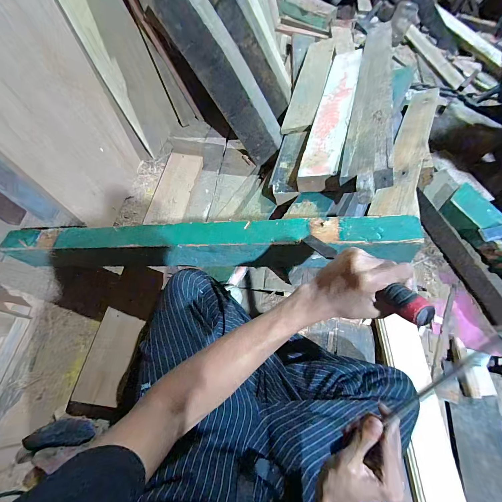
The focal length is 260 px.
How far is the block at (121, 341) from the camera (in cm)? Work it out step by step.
Edges: (143, 266), (86, 416)
Actual size ≈ 38.8 cm
Size in the image = √((143 - 86)² + (416 - 266)²) = 160 px
Depth = focal length · actual size / size in the image = 260 · 38.8 / 160 = 63.0 cm
